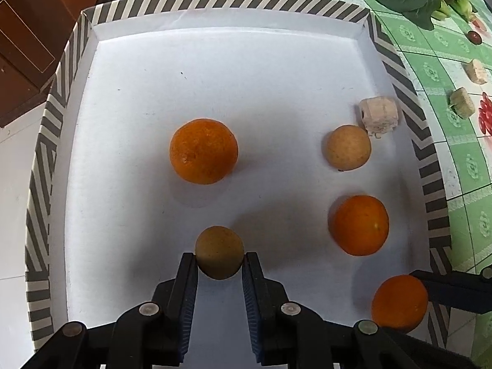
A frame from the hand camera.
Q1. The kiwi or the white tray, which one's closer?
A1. The kiwi

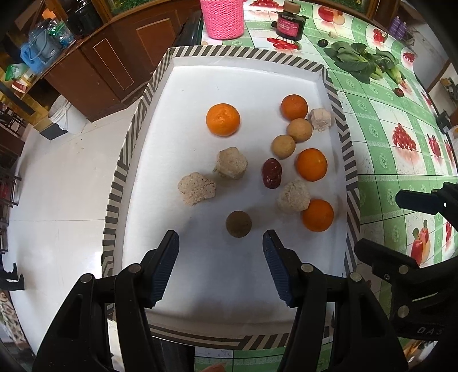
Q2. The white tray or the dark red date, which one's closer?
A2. The dark red date

